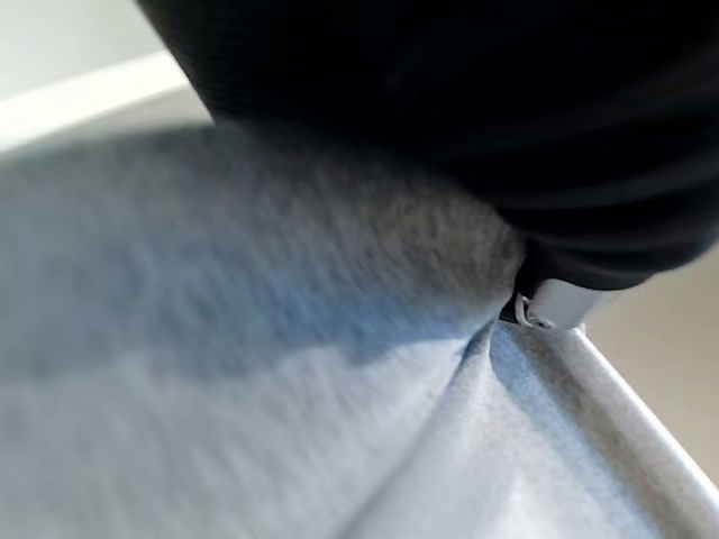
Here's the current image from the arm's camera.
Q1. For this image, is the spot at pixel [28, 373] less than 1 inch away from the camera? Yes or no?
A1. no

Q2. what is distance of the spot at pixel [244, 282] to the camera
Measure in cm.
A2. 7.3

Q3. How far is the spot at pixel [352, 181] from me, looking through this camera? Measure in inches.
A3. 3.3

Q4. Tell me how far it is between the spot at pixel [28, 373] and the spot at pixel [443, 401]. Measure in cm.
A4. 9.0

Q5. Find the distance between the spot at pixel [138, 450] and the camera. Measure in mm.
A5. 60

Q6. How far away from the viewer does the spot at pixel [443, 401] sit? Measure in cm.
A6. 10.1

